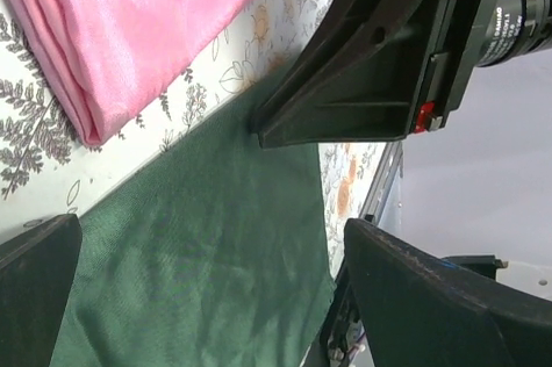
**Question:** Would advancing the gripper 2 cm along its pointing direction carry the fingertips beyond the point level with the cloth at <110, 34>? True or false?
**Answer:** false

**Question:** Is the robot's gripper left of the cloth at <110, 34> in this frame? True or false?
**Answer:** false

